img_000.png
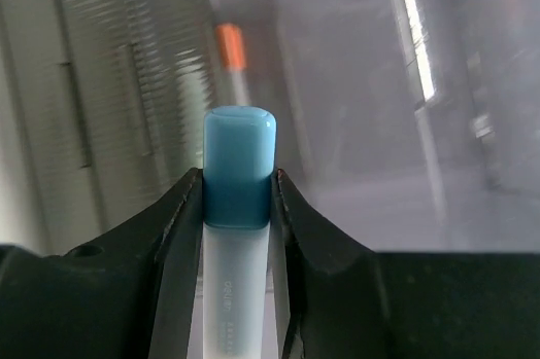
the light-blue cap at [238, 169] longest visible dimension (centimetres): 4
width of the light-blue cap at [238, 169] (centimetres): 2
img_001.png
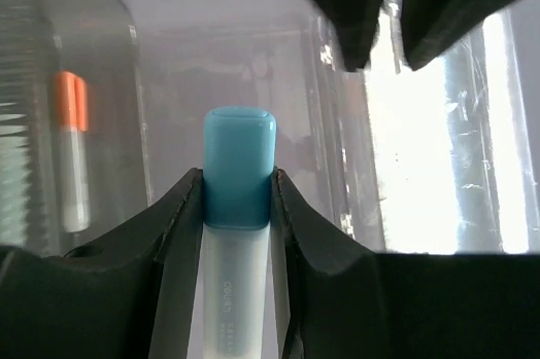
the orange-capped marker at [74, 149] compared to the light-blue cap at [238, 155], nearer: light-blue cap
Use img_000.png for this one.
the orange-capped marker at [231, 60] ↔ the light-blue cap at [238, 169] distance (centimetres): 27
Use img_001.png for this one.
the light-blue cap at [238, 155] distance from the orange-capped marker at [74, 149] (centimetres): 22
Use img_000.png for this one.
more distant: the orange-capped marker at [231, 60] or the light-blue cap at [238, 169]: orange-capped marker
